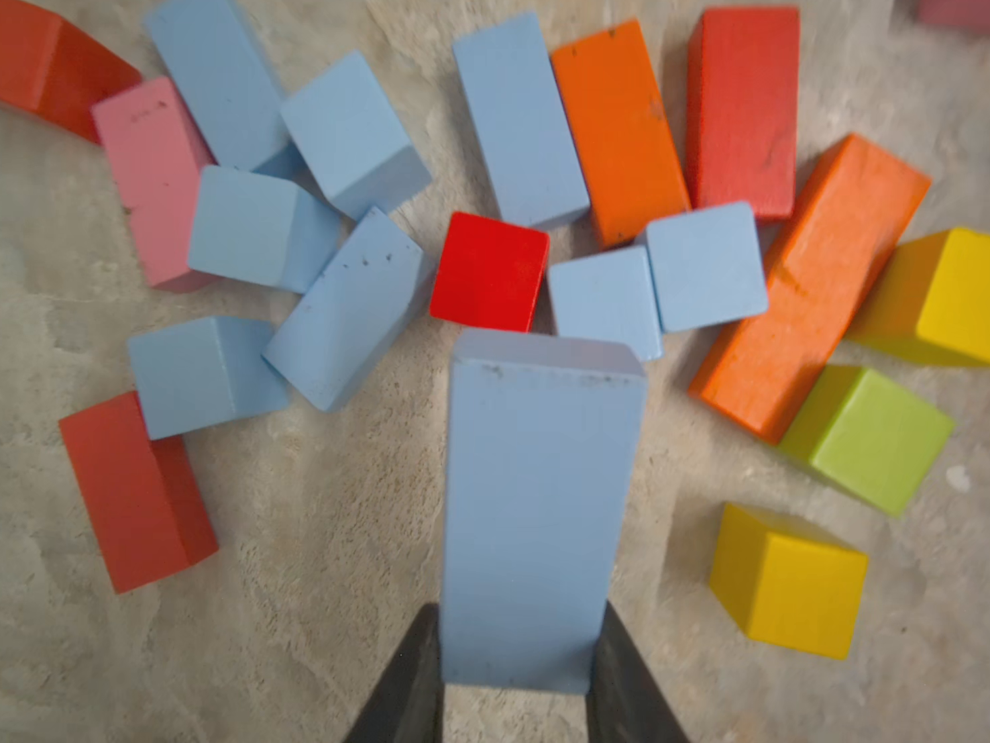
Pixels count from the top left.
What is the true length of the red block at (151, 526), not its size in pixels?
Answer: 5.8 cm
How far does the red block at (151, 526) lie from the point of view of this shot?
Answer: 14.9 cm
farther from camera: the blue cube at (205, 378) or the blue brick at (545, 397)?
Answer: The blue cube
